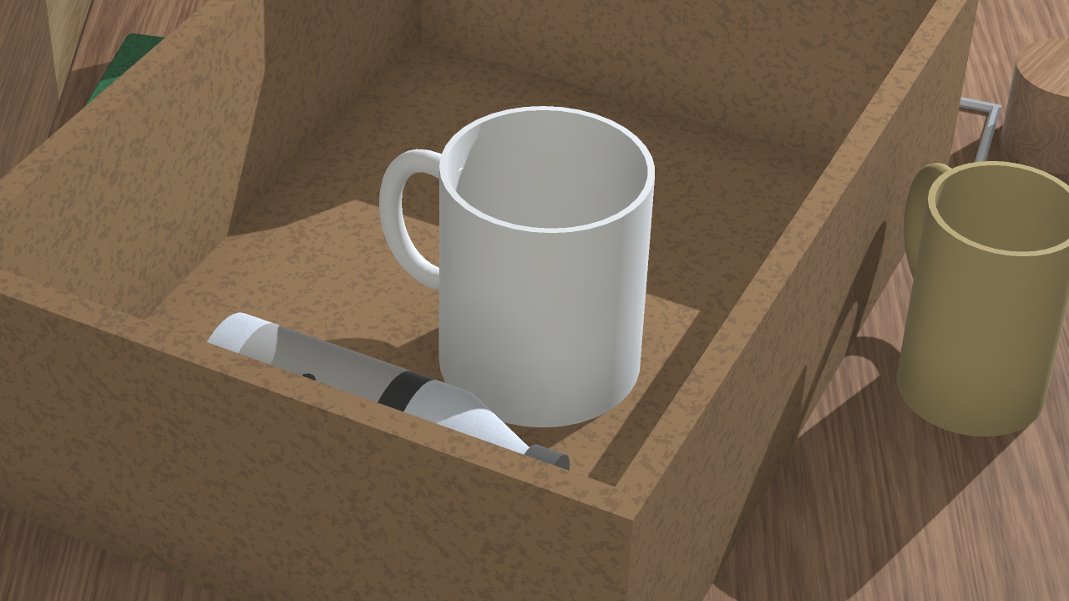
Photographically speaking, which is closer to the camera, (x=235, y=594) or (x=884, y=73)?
(x=235, y=594)

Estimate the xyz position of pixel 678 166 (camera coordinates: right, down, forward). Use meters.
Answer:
(0.071, -0.066, 1.092)

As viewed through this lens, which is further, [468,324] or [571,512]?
[468,324]

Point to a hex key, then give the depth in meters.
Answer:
(989, 125), 1.125 meters

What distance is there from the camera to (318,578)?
83.1 centimetres

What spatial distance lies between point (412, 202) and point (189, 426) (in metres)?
0.276

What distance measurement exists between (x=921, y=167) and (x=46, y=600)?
1.448ft

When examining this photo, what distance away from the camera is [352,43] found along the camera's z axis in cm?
109.9

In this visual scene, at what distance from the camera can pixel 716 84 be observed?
1.106 meters

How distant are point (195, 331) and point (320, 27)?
17.2 cm

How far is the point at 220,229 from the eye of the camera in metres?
1.031

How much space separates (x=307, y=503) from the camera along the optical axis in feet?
2.651

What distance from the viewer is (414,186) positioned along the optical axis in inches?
42.26

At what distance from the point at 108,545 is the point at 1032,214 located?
412mm

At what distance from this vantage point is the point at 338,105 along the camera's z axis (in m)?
1.106

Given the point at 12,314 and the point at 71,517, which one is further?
the point at 71,517

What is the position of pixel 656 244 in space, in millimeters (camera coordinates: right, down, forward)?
(58, -26, 1043)

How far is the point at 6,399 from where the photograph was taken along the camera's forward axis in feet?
2.804
